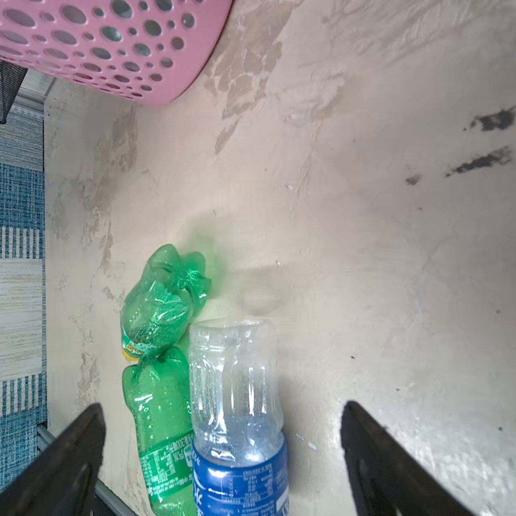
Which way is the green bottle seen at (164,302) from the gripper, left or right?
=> The green bottle seen at (164,302)? left.
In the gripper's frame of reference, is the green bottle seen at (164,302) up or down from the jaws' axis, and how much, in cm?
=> The gripper's vertical error to the green bottle seen at (164,302), expressed in its own frame, is 4.0 centimetres down.
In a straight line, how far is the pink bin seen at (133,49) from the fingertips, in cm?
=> Distance is 25.6 centimetres.
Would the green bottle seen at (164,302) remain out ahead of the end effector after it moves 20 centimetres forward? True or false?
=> False.
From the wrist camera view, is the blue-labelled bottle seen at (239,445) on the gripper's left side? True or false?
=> False.
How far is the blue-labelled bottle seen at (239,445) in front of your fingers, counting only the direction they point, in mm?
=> The blue-labelled bottle seen at (239,445) is 43 millimetres ahead.
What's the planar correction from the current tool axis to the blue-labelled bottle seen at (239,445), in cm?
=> The sideways and vertical offset from the gripper's axis to the blue-labelled bottle seen at (239,445) is 1.2 centimetres right and 8.3 centimetres down.
